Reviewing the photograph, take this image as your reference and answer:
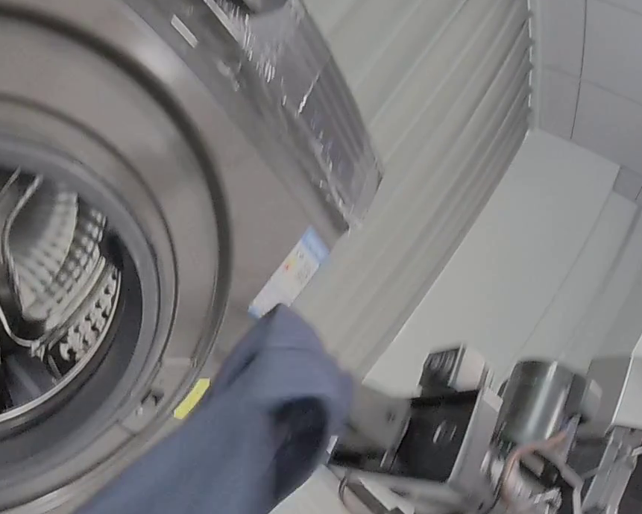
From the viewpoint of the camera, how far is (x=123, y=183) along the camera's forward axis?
0.806 feet

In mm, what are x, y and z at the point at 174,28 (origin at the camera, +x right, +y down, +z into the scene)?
(-80, -147, 221)

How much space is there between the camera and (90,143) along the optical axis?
0.715ft

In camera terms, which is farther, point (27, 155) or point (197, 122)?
point (197, 122)

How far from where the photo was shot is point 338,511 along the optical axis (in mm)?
1792

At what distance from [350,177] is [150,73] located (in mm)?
240

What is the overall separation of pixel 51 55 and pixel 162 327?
0.234m

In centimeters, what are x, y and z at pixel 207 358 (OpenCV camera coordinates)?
(-11.6, 10.4, 38.3)

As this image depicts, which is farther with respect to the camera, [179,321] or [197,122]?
[179,321]

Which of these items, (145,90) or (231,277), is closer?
(145,90)

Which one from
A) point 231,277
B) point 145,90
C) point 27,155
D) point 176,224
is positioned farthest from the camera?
point 231,277

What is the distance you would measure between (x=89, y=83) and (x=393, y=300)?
2.152 meters

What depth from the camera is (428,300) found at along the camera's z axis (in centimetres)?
263.8

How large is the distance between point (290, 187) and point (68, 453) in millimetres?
338

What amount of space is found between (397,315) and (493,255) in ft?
2.744

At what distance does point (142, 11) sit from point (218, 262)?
209mm

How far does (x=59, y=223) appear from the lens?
1.552 ft

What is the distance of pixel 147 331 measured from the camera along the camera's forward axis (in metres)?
0.307

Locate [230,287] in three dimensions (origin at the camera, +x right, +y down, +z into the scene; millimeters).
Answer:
(-85, 28, 366)

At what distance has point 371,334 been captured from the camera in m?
2.244

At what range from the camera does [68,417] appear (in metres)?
0.303

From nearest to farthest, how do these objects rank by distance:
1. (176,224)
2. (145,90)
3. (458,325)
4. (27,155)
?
1. (27,155)
2. (145,90)
3. (176,224)
4. (458,325)

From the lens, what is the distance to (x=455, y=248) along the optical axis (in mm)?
2718
